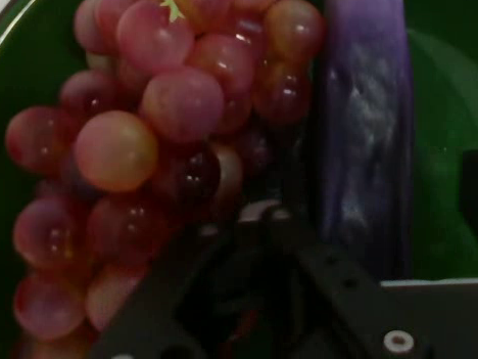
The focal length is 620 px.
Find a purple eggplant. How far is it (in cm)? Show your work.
Pixel: (365, 103)
Opposite edges: (320, 76), (411, 78)
Size in the image = sqrt((411 - 320)^2 + (78 - 76)^2) = 91 px
True size: about 2.8 cm
Distance = focal length * true size / size in the image = 620 * 2.8 / 91 = 19.1 cm
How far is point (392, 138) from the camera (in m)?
0.186
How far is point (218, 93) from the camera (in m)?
0.162
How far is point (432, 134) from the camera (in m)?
0.227
